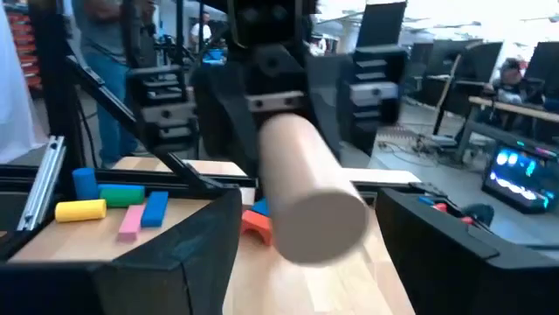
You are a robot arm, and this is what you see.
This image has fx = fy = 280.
Depth-wise, of the spot at pixel (342, 290) and the spot at pixel (383, 256), the nearer is the spot at pixel (342, 290).
The additional distance from the camera to the spot at pixel (550, 80), beyond the spot at pixel (331, 288), is 2.766 metres.
In camera coordinates, the spot at pixel (23, 122) has a depth of 2.475 metres.
Comparing the spot at pixel (286, 43) with the spot at pixel (557, 68), the object at greater depth is the spot at pixel (557, 68).
